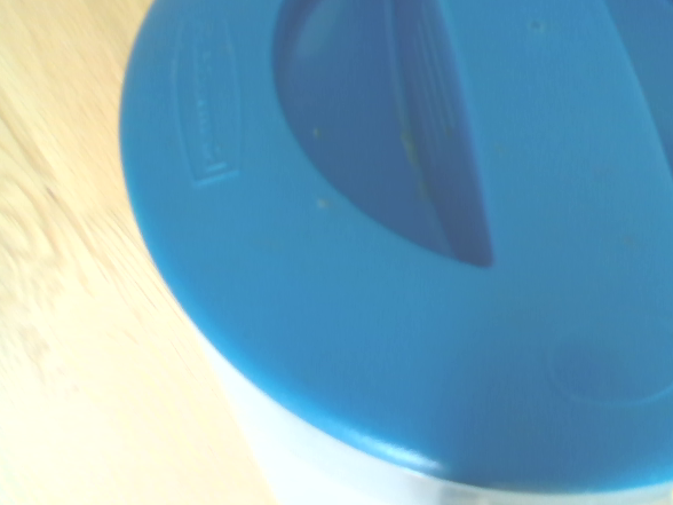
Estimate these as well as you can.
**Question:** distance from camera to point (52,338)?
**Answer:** 39.7 centimetres

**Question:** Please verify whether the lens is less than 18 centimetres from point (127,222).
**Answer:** nope

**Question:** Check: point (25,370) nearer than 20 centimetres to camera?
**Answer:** nope

